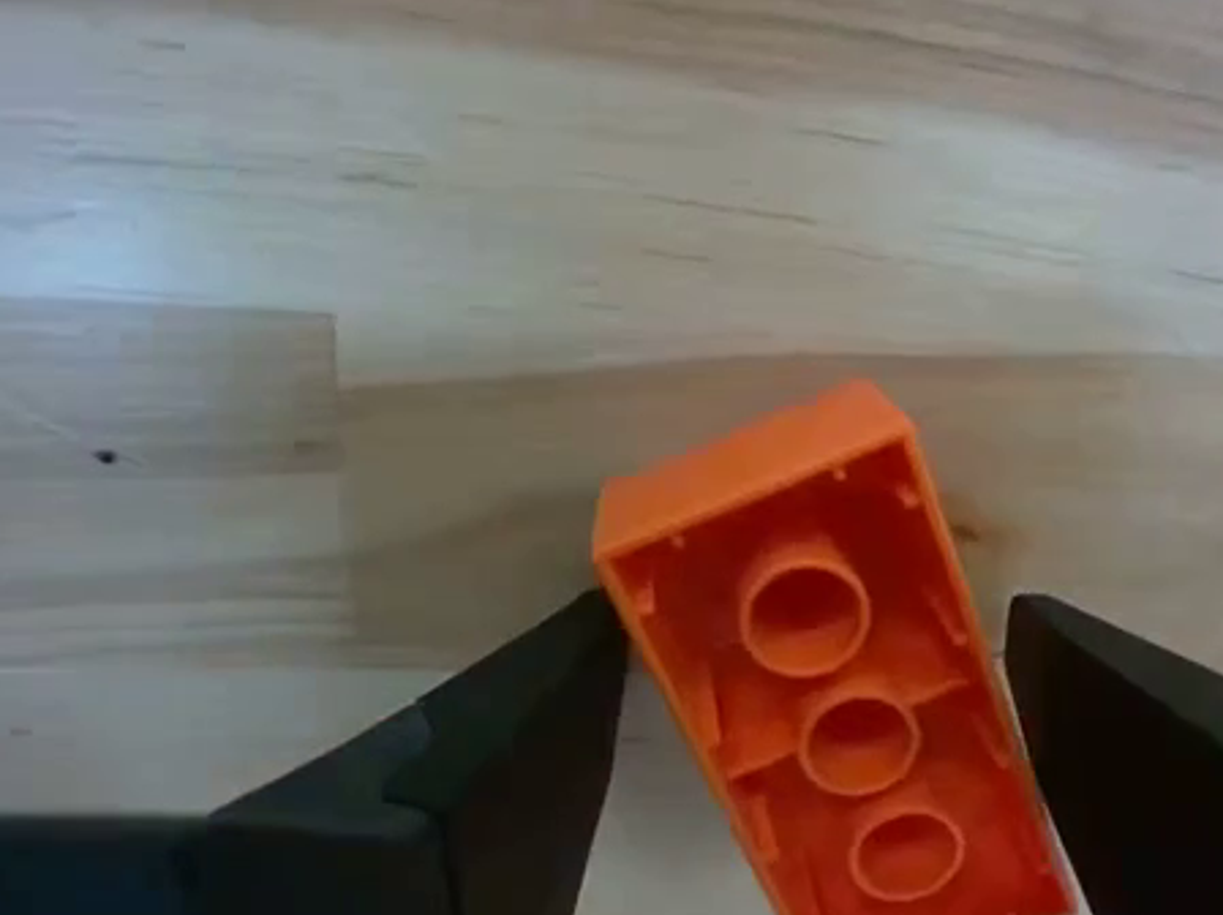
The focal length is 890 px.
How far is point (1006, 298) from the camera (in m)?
0.090
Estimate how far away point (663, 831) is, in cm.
10.8
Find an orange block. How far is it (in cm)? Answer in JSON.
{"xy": [769, 546], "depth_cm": 8.3}
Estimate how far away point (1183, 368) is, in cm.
9.4
